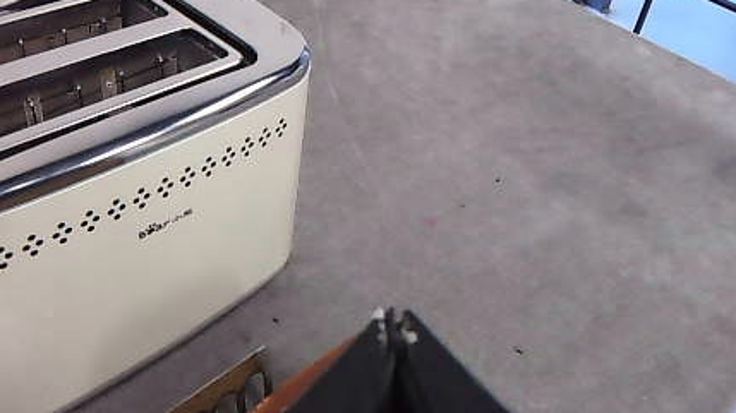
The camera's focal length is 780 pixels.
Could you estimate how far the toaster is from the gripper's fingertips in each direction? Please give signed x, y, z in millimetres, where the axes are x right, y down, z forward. (-139, -19, 209)
